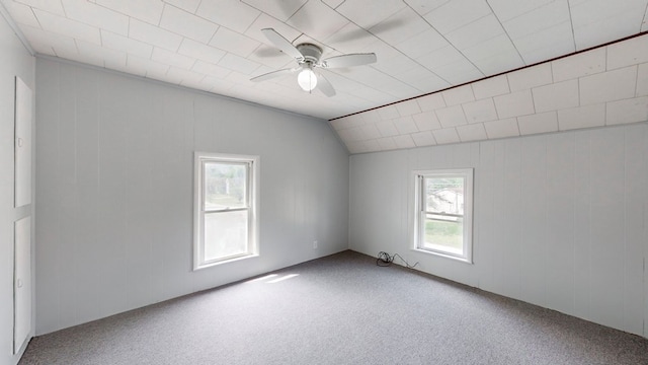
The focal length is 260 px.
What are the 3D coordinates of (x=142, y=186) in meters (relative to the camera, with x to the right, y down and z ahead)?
(-1.94, 0.04, 2.74)

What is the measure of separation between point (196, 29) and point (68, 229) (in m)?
2.15

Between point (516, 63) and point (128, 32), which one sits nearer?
point (128, 32)

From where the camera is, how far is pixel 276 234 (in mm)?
3873

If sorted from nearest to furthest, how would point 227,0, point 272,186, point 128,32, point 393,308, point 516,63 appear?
point 227,0, point 128,32, point 516,63, point 393,308, point 272,186

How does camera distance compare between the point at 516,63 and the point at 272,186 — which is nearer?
the point at 516,63

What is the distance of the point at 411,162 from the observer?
4020 mm

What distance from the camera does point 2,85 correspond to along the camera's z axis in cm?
163

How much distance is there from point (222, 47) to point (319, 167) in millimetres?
2614

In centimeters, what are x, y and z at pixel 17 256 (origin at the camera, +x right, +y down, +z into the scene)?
(-226, 54, 190)

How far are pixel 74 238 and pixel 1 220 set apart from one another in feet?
2.77

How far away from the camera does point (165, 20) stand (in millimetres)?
1744

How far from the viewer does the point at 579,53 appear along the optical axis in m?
2.03

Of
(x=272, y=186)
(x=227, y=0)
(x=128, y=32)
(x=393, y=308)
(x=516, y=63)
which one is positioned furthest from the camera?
(x=272, y=186)

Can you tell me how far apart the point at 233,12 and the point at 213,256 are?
2.80m

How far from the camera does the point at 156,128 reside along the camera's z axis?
9.26ft

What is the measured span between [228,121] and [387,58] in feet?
7.01

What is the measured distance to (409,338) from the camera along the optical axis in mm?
2281

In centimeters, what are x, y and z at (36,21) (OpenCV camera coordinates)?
(-196, -110, 176)

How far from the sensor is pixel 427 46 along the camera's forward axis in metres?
1.99

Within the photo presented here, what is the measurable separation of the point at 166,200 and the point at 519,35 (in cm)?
356

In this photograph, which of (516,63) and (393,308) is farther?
(393,308)

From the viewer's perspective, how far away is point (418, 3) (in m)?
1.53
